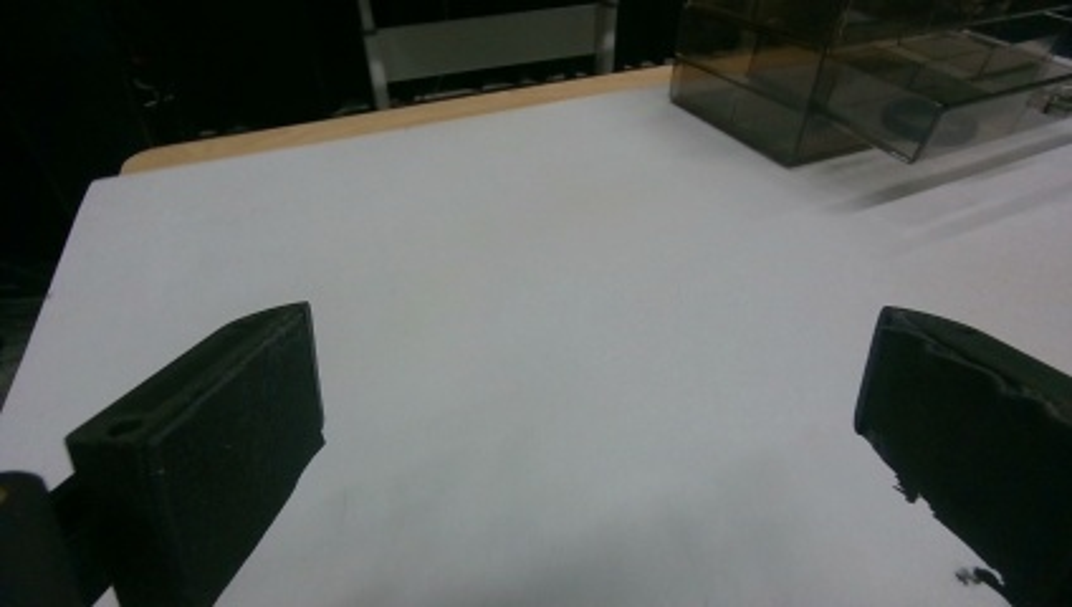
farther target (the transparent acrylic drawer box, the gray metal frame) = gray metal frame
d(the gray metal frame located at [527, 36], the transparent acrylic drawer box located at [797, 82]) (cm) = 134
